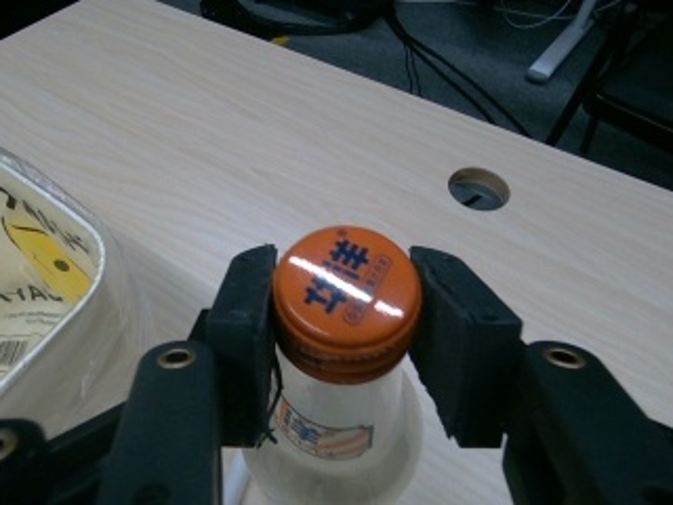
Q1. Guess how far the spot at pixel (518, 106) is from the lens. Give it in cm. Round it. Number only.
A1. 145

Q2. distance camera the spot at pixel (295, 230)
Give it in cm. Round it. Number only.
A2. 35

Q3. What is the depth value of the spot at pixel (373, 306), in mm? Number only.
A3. 82

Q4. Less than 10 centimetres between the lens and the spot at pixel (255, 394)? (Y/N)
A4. Y

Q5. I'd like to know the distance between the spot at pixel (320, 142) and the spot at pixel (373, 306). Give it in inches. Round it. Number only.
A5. 14

